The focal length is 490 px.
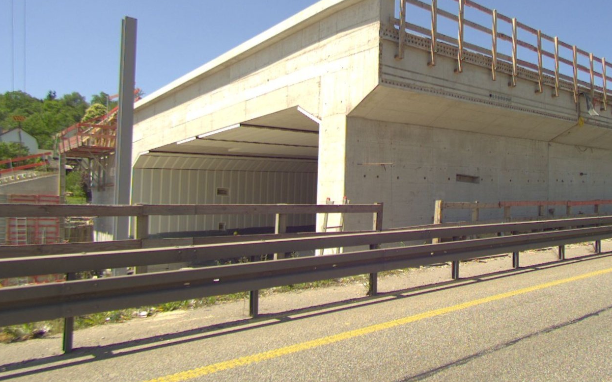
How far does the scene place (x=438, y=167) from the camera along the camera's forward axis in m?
14.0

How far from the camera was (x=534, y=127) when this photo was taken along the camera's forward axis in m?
16.2

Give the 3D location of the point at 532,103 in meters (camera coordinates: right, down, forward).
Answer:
(7.21, -2.71, 15.05)

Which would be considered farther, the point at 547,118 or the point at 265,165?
the point at 265,165

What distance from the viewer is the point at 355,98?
38.5ft

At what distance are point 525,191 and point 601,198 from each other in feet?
20.9

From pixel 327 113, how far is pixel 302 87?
4.81 ft

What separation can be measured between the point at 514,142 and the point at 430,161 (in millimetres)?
4563

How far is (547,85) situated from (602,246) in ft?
18.5

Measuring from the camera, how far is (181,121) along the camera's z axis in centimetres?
2048

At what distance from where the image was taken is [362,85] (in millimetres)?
11561

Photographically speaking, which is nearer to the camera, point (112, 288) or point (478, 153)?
point (478, 153)

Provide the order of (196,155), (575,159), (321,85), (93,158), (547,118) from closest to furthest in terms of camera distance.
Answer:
(321,85) → (547,118) → (575,159) → (196,155) → (93,158)

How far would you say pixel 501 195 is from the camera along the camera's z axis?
52.2 ft

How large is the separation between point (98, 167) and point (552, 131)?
24894 mm

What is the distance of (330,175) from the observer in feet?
40.6

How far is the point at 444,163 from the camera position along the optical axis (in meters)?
14.2

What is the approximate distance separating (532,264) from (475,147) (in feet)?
19.9

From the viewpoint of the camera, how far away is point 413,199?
13373 mm

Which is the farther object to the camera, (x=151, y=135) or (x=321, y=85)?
(x=151, y=135)

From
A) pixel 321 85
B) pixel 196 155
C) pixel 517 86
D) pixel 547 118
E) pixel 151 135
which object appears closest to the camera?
pixel 321 85

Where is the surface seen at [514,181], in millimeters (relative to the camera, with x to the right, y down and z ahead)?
(7171, -334, 16338)

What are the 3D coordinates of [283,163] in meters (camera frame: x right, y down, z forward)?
(-1.37, -1.65, 29.94)
